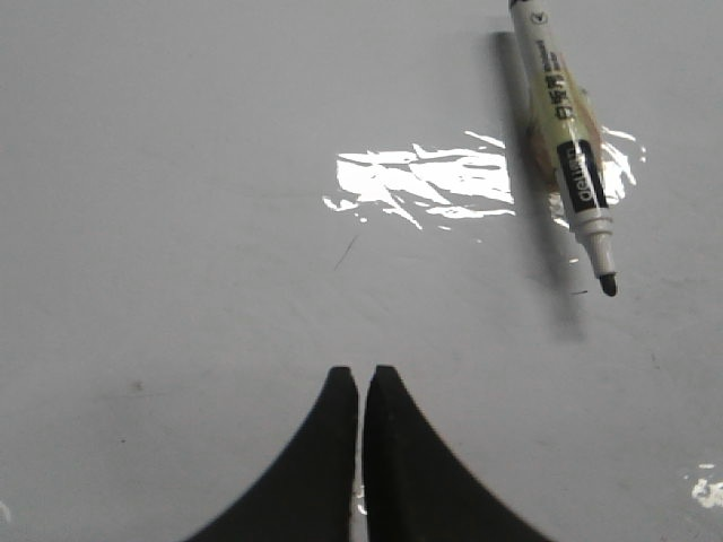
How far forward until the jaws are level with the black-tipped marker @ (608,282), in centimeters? 8.1 centimeters more.
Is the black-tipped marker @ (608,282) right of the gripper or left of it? Right for the black-tipped marker @ (608,282).
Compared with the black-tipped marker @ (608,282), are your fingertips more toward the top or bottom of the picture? The fingertips are nearer the bottom of the picture than the black-tipped marker @ (608,282).
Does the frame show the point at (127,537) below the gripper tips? Yes.
